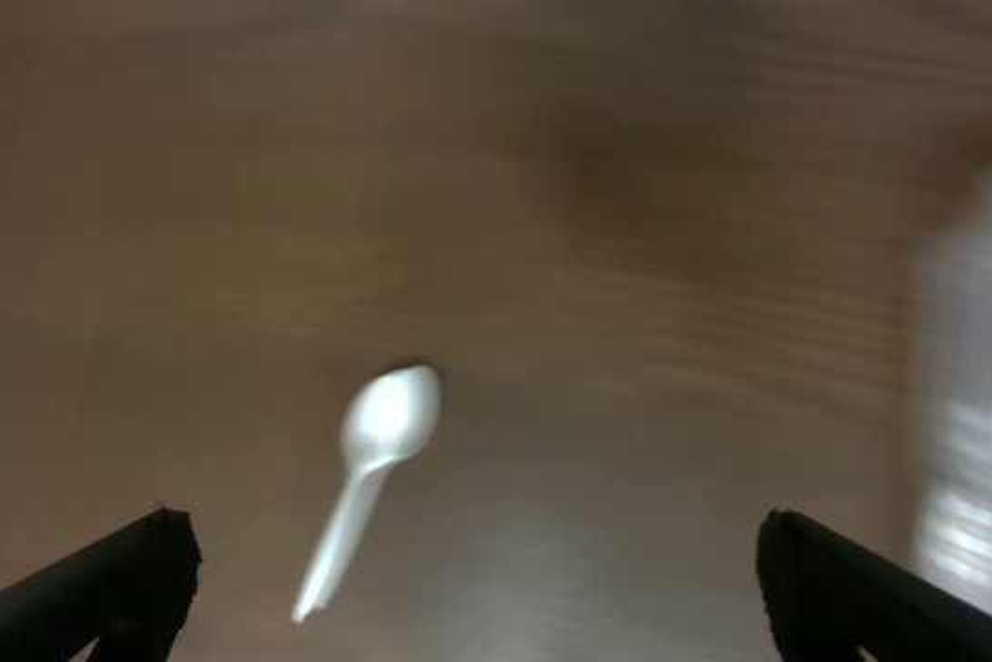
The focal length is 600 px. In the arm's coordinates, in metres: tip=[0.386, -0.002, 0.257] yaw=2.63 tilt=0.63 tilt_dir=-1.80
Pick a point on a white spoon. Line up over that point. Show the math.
White spoon: pixel (390, 420)
Where the gripper would land: (557, 452)
Gap right in the picture ~ -0.103 m
Gap up in the picture ~ 0.018 m
Picture right, in the arm's axes = (cos(yaw), sin(yaw)) = (cos(2.63), sin(2.63)) = (-0.872, 0.490)
Picture up, in the arm's axes = (-sin(yaw), cos(yaw)) = (-0.490, -0.872)
Move = gap right * picture right + gap up * picture up = -0.103 * (-0.872, 0.490) + 0.018 * (-0.490, -0.872) = (0.081, -0.066) m
Target = tip + move = (0.386, -0.002) + (0.081, -0.066) = (0.467, -0.068) m
Length of the move = sqrt(0.081**2 + (-0.066)**2) = 0.104 m
Lined up before the move (within 0.02 m)? 0.104 >= 0.02, so no
